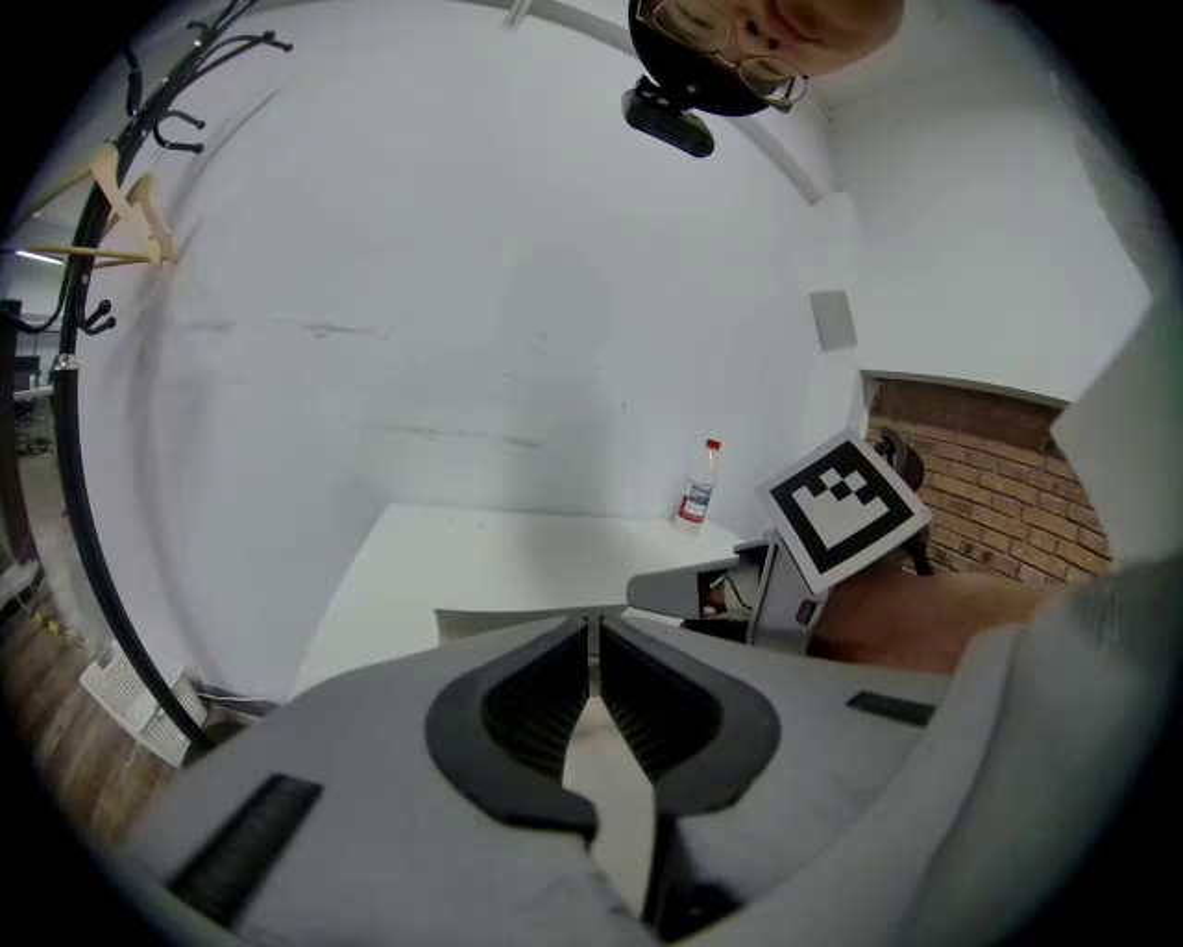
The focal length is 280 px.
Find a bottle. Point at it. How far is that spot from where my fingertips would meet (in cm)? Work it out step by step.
Where the fingertips would meet: at (611, 597), depth ≈ 11.0 cm
Bottle: at (699, 485), depth ≈ 60.5 cm
Forward = object depth - fingertip depth = 60.5 - 11.0 = 49.5 cm
Right of the fingertips ≈ 23.4 cm
Down from the fingertips ≈ -1.7 cm
Total distance = √(forward² + right² + down²) = √(49.5² + 23.4² + (-1.7)²) = 54.8 cm
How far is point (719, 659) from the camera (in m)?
0.067
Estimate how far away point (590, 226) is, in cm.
46.4
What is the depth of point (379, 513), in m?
0.438
